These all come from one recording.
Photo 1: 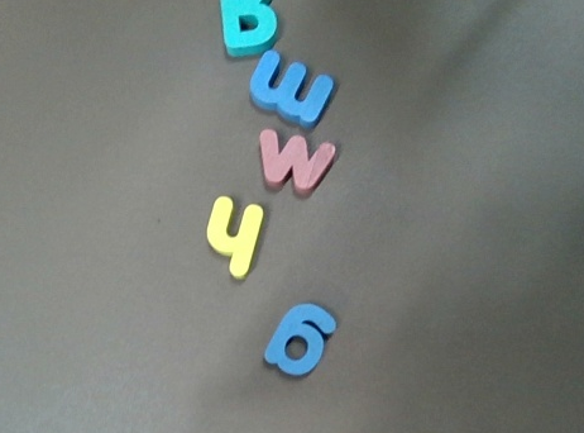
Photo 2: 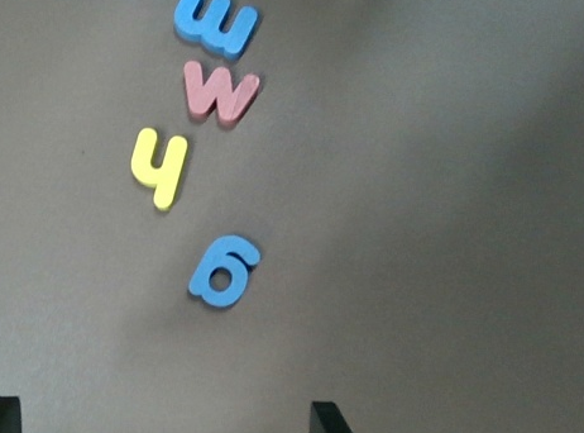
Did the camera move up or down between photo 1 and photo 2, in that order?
down
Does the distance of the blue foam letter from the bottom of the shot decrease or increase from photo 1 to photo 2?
increase
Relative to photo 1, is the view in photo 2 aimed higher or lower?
lower
